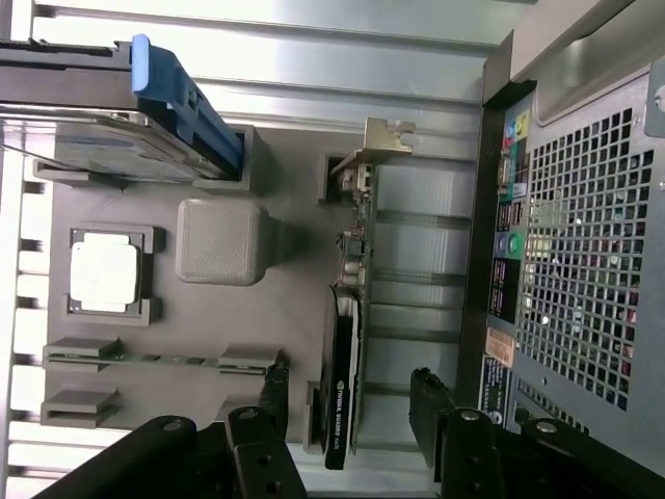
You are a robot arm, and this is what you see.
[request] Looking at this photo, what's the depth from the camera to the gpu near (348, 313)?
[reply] That's 20.2 centimetres.
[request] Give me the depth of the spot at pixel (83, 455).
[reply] 28.6 centimetres.
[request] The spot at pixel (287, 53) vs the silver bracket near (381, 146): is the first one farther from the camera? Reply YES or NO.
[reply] YES
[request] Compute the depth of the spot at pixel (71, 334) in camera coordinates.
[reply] Its depth is about 27.4 centimetres.
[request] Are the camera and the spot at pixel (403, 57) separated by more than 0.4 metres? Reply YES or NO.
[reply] NO
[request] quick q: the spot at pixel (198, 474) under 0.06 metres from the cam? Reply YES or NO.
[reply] NO
